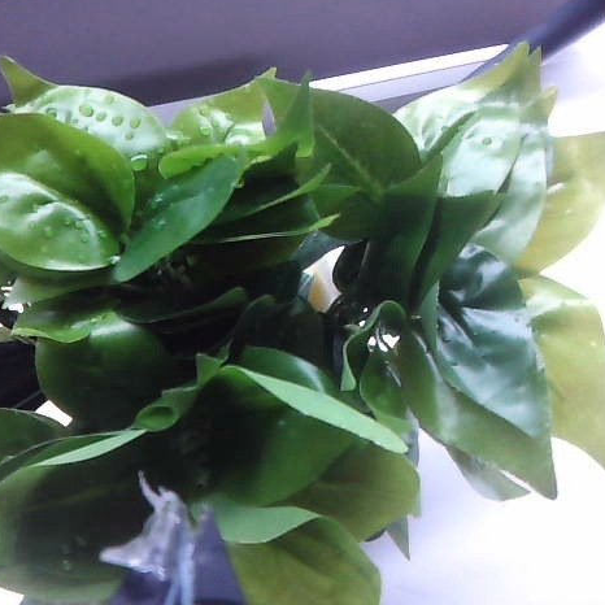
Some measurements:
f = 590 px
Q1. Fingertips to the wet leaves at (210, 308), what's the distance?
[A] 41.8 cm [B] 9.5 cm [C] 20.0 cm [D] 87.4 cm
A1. [B] 9.5 cm

